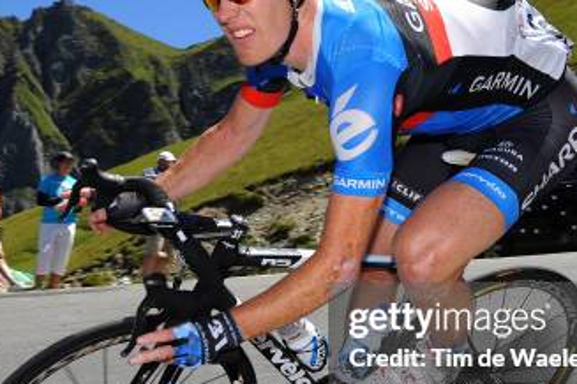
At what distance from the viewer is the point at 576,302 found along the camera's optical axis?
13.2ft

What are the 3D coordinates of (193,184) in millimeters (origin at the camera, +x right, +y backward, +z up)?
(-405, -3522, 33)

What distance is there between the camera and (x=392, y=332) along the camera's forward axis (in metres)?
3.32

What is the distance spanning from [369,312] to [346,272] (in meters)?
0.64

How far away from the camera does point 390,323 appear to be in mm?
3313

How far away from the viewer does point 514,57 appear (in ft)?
11.0

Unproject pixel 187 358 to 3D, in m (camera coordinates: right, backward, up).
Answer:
(-0.32, -2.63, -0.53)

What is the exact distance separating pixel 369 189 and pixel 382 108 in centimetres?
26

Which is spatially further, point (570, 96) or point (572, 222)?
point (572, 222)

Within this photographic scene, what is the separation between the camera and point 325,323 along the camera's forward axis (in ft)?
21.1

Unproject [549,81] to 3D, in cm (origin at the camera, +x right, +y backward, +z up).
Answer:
(108, -357, 46)

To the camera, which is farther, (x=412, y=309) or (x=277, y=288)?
(x=412, y=309)

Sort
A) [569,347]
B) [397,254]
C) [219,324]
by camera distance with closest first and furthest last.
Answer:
[219,324] < [397,254] < [569,347]

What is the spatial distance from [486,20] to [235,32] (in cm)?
103

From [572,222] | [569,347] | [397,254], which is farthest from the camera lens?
[572,222]

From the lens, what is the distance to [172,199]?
3.20 m

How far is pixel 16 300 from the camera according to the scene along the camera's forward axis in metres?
9.06

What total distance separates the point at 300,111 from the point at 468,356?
72090 mm

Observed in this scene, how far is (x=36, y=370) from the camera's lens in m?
2.71

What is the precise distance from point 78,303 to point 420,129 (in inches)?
241

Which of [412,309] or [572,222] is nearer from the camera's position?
[412,309]

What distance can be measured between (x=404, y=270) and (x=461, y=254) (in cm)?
22

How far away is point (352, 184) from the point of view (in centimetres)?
264
